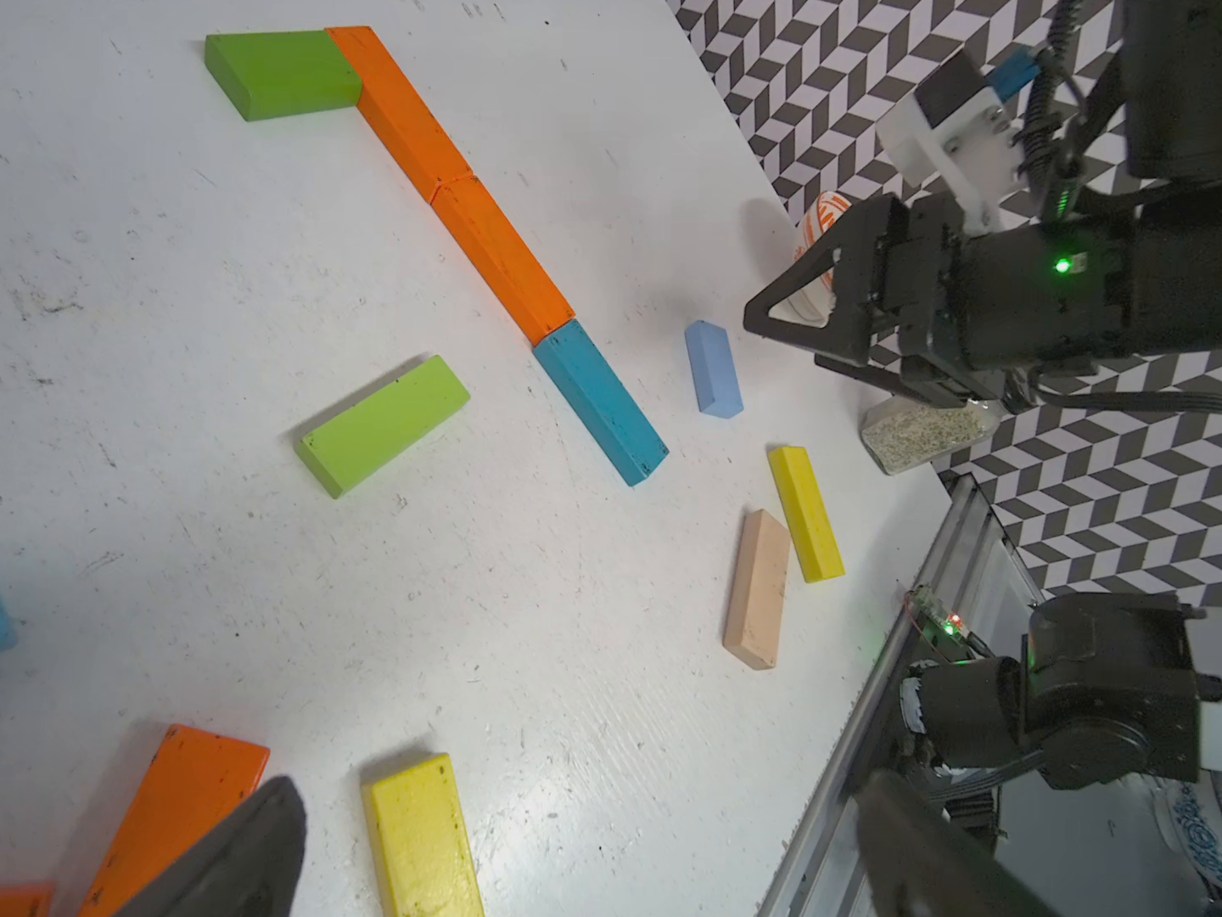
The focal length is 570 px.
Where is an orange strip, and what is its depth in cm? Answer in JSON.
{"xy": [398, 115], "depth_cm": 29.6}
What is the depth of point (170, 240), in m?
0.223
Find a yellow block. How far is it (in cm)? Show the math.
Location: (415, 812)
Edge pixels: (376, 867), (468, 847)
Size in the image = sqrt((468 - 376)^2 + (867 - 847)^2) = 94 px
Actual size: about 3.1 cm
Depth = focal length * actual size / size in the image = 570 * 3.1 / 94 = 18.8 cm
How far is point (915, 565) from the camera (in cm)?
47.7
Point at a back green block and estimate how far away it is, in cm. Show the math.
Location: (279, 73)
Edge pixels: (215, 78), (355, 72)
Size in the image = sqrt((355 - 215)^2 + (78 - 72)^2) = 140 px
Actual size: about 6.4 cm
Depth = focal length * actual size / size in the image = 570 * 6.4 / 140 = 26.1 cm
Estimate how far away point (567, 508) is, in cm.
29.2
